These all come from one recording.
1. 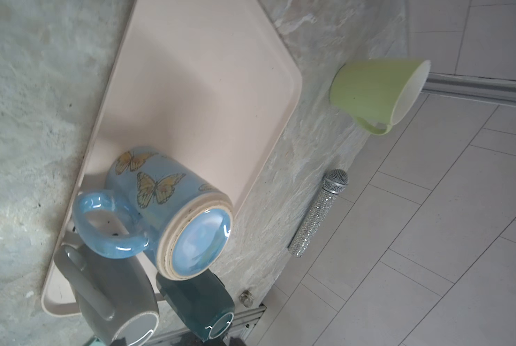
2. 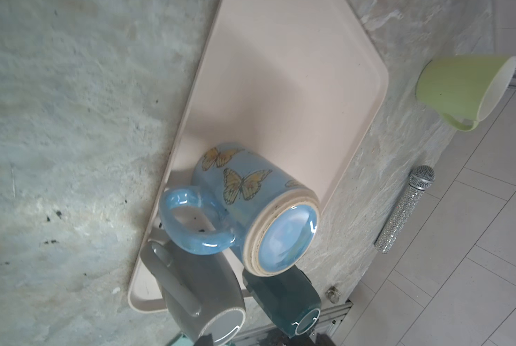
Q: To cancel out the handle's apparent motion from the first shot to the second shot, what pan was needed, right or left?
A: Right
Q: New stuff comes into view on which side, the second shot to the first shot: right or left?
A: Right
